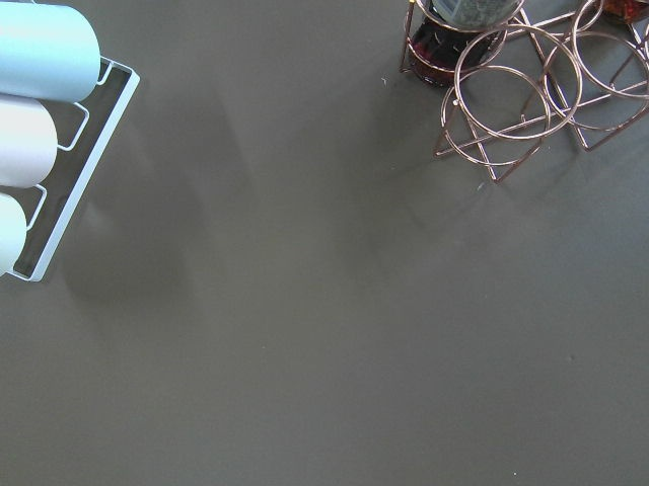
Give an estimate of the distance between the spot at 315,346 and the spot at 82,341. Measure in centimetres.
22.4
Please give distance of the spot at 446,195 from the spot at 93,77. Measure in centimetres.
32.7
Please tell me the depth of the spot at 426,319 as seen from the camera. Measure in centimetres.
42.5
